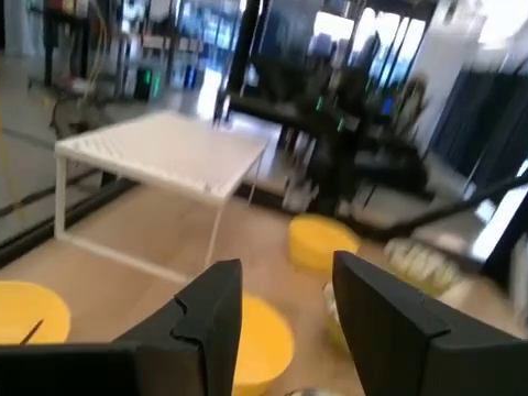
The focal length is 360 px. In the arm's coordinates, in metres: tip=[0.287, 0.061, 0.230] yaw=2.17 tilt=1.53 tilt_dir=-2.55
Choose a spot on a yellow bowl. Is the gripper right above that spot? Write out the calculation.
Yellow bowl: at (266, 341)
Where the gripper would land: below the image
Gap right in the image: about 0.058 m
Gap up in the image: about 0.202 m
Image right, in the arm's axes = (cos(yaw), sin(yaw)) = (cos(2.17), sin(2.17)) = (-0.564, 0.826)
Image up, in the arm's axes = (-sin(yaw), cos(yaw)) = (-0.826, -0.564)
Move = gap right * image right + gap up * image up = 0.058 * (-0.564, 0.826) + 0.202 * (-0.826, -0.564) = (-0.200, -0.066) m
New position = tip + move = (0.287, 0.061) + (-0.200, -0.066) = (0.087, -0.005) m
Length of the move = sqrt((-0.200)^2 + (-0.066)^2) = 0.211 m
Lined up (within 0.02 m)? 0.211 >= 0.02, so no
